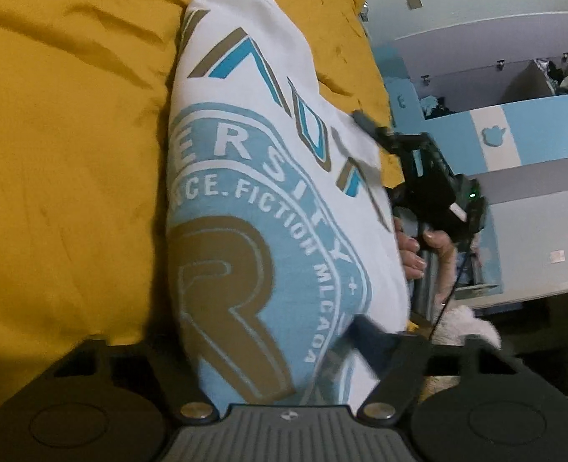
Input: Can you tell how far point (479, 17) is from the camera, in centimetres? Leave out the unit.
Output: 152.1
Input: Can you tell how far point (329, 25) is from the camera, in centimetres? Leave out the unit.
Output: 49.5
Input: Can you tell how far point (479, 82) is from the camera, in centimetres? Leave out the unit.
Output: 171.0
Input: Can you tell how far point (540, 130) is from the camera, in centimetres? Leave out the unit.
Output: 125.2
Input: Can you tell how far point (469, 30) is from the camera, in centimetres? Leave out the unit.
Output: 133.0
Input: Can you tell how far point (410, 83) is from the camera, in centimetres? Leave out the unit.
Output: 179.6
